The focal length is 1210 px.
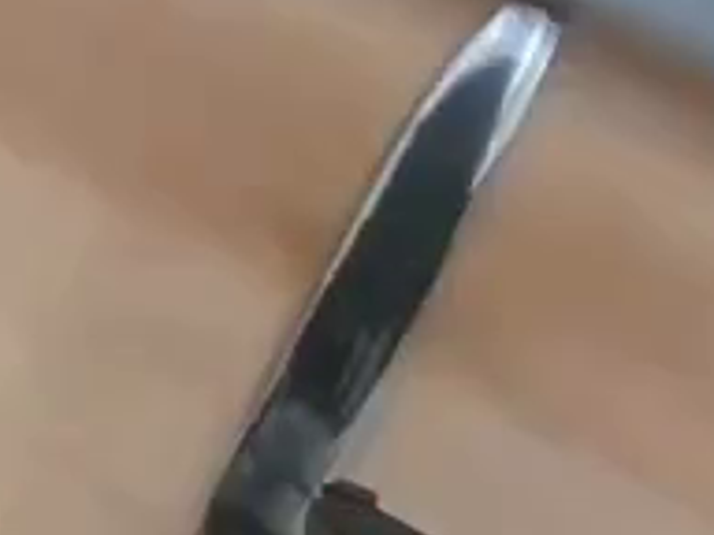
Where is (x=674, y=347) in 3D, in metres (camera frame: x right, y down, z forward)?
(0.045, 0.012, 0.199)

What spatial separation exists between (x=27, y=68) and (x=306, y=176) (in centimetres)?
4.8

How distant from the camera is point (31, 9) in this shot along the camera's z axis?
18.9cm

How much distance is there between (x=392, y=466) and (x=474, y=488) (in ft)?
0.043

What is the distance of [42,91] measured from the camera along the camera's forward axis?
19.2 cm

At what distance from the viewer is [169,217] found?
0.195 meters

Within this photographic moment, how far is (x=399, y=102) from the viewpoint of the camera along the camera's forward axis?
0.192 metres

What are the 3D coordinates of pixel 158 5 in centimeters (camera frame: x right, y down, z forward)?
(-3.1, -4.1, 19.0)

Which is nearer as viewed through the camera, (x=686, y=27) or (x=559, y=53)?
(x=686, y=27)

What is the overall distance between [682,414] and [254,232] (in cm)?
7.0

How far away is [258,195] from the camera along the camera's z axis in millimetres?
195

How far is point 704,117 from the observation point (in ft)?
0.633

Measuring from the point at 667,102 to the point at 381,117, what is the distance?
0.131 ft

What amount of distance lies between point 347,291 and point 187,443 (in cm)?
3.7

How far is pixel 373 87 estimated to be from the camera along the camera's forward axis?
0.630 ft

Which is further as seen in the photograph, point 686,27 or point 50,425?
point 50,425

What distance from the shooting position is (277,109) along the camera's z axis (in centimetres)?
19.2

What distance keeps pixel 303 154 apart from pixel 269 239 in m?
0.014

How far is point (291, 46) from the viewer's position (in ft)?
0.627

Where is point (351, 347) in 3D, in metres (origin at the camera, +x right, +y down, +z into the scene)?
(-0.002, 0.013, 0.196)
